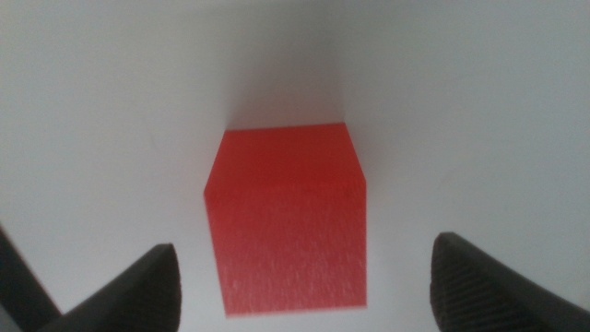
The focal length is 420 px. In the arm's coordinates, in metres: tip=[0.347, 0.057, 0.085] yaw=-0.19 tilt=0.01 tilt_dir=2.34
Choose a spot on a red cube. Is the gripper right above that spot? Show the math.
Red cube: at (288, 219)
Going straight down, the gripper lands at: (311, 250)
Error right in the picture ≈ -0.007 m
Error up in the picture ≈ 0.011 m
Picture right, in the arm's axes = (cos(yaw), sin(yaw)) = (cos(-0.19), sin(-0.19)) = (0.982, -0.189)
Picture up, in the arm's axes = (-sin(yaw), cos(yaw)) = (0.189, 0.982)
Move = error right · picture right + error up · picture up = -0.007 · (0.982, -0.189) + 0.011 · (0.189, 0.982) = (-0.005, 0.012) m
Target = tip + move = (0.347, 0.057) + (-0.005, 0.012) = (0.342, 0.069) m
Distance to move = √((-0.005)² + 0.012²) = 0.013 m
Lined up (within 0.02 m)? 0.013 < 0.02, so yes
